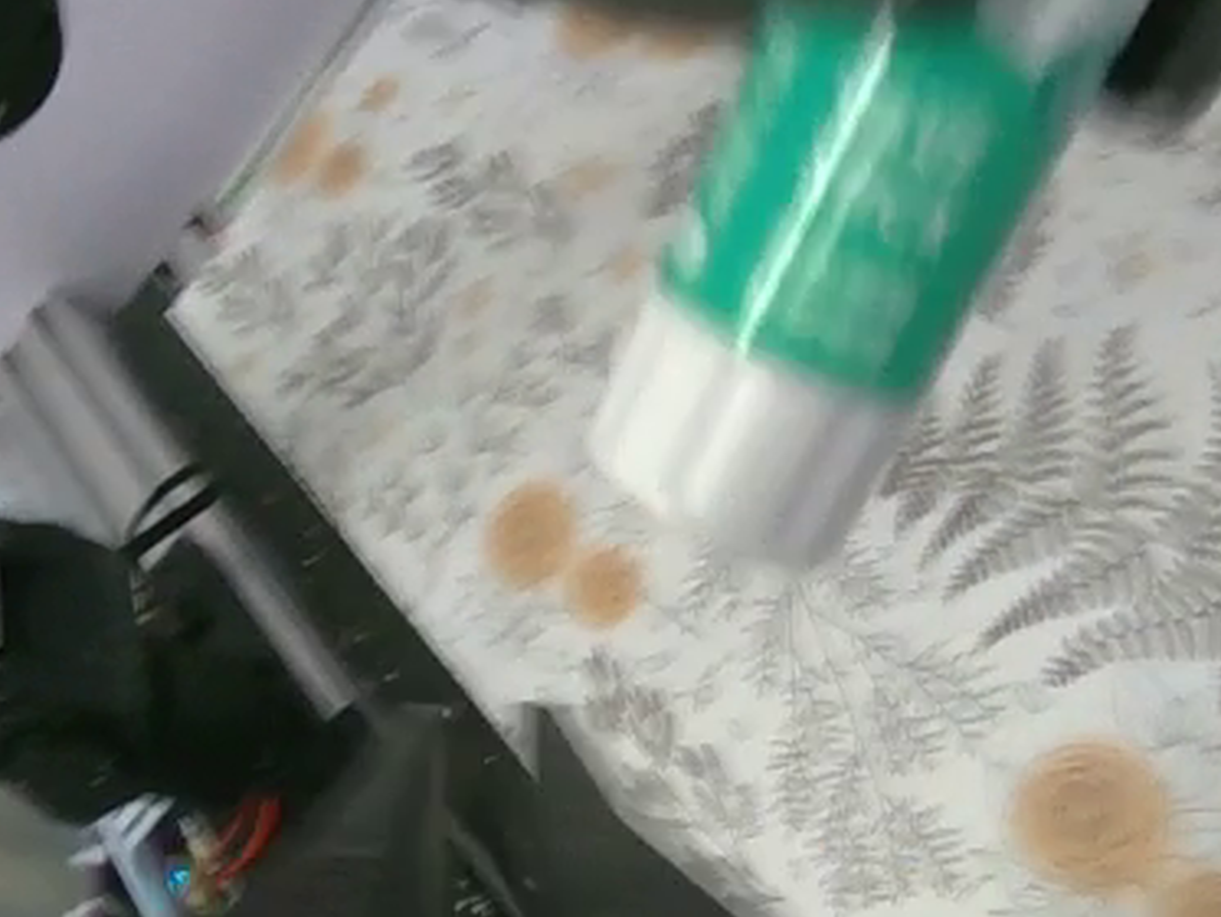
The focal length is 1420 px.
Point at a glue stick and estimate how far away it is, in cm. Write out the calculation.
Pixel: (908, 116)
Edge pixels: (759, 26), (1039, 183)
Span in the image = √((1039 - 759)² + (183 - 26)²) = 321 px
True span ≈ 1.9 cm
Distance from the camera = focal length × true span / span in the image = 1420 × 1.9 / 321 = 8.4 cm
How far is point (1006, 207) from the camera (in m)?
0.082
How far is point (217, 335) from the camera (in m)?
0.661
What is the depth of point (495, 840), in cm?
49.1
